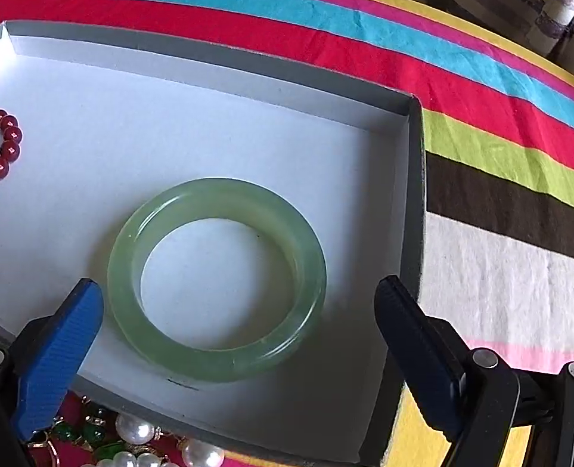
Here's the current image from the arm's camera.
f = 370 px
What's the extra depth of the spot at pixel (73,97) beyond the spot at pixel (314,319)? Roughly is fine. 6 centimetres.
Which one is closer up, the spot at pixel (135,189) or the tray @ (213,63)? The spot at pixel (135,189).
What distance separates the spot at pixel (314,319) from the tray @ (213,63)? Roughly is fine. 15 centimetres.
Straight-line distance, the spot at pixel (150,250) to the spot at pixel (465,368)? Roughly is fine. 12 centimetres.
